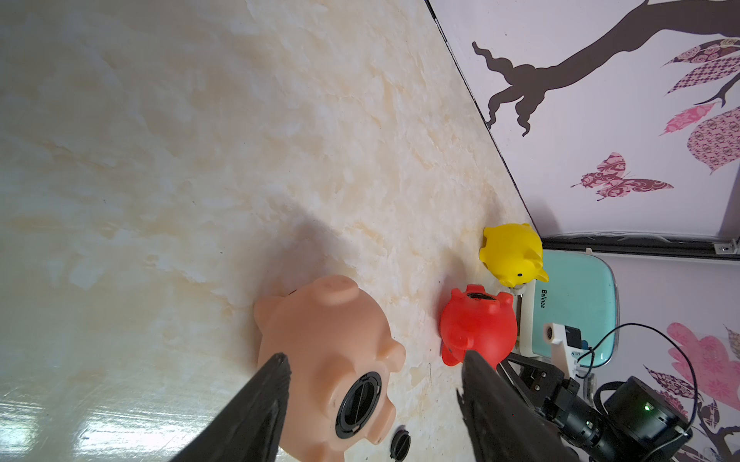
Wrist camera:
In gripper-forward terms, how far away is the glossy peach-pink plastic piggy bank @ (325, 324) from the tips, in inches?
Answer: 2.5
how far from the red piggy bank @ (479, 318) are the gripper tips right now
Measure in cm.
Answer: 31.5
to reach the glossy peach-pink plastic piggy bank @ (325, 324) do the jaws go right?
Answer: no
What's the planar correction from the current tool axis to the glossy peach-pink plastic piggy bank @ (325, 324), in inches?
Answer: left by 1.2, then down by 1.8
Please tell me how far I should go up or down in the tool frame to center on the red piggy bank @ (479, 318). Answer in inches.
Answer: down by 7.4
